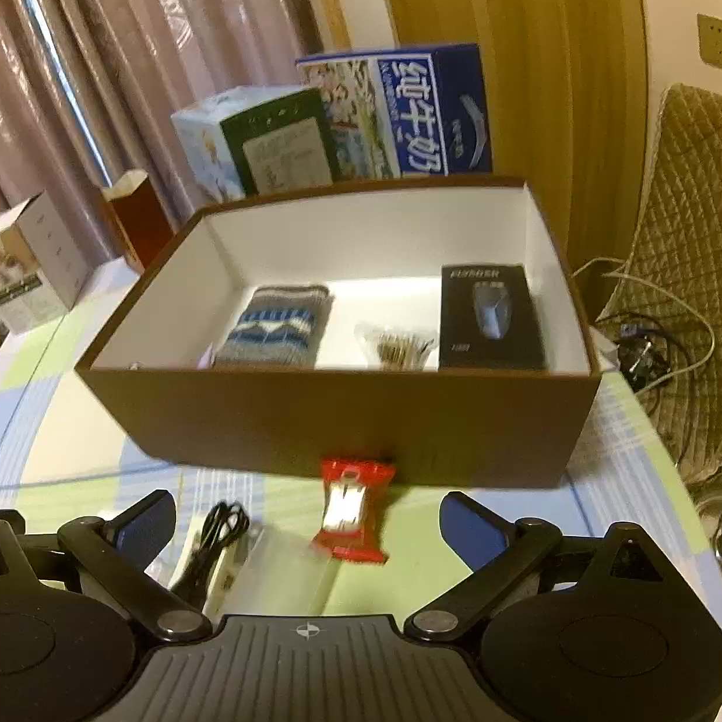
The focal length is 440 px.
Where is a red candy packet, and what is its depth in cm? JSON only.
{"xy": [355, 486], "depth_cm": 27.2}
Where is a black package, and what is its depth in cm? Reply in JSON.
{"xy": [488, 310], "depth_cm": 32.3}
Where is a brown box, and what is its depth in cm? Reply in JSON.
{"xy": [377, 242], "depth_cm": 41.8}
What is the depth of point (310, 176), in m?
0.47
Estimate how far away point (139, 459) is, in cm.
38.0
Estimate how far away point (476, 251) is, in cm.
39.4
